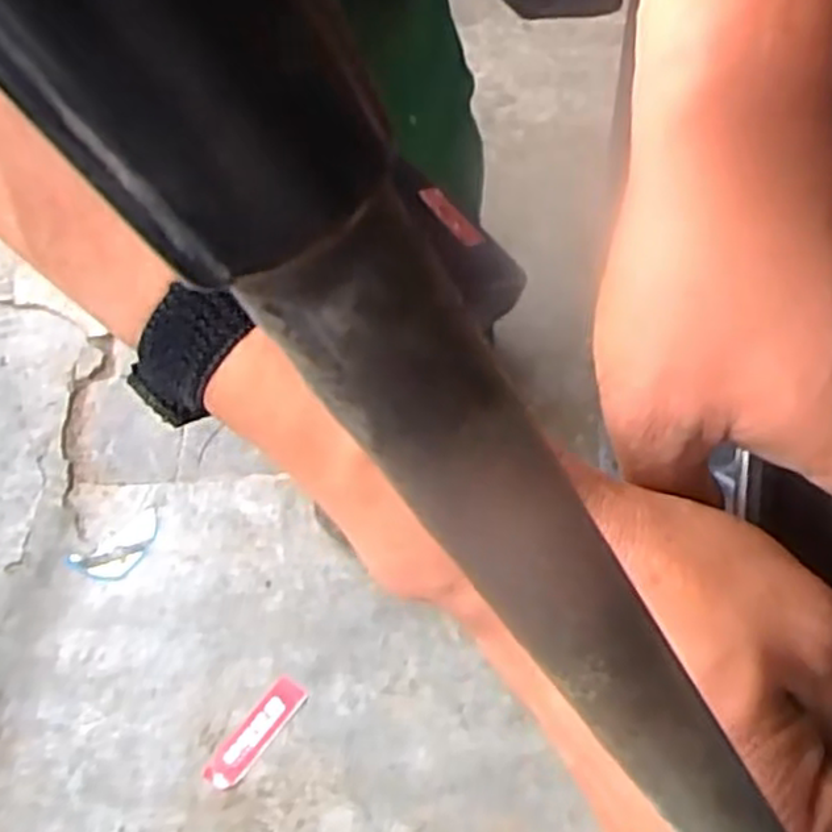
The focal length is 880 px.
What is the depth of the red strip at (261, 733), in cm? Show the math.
Opposite edges: (295, 682), (212, 785)
Physical span: about 10.5 cm
Apparent span = sqrt((295 - 212)^2 + (785 - 682)^2) = 132 px
Depth = focal length * physical span / apparent span = 880 * 10.5 / 132 = 70.0 cm
